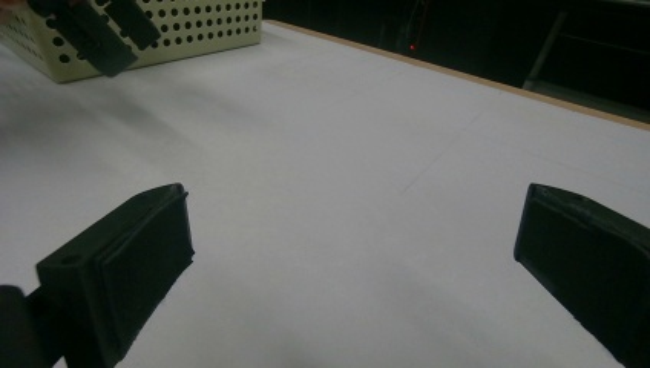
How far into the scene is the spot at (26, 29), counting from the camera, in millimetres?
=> around 303 millimetres
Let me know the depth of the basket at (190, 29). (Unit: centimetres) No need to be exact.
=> around 40 centimetres
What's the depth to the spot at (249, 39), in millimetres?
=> around 469 millimetres
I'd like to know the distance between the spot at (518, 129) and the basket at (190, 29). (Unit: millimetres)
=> around 383 millimetres
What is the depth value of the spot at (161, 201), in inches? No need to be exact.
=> around 3 inches
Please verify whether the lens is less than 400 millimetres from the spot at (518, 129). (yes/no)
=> yes
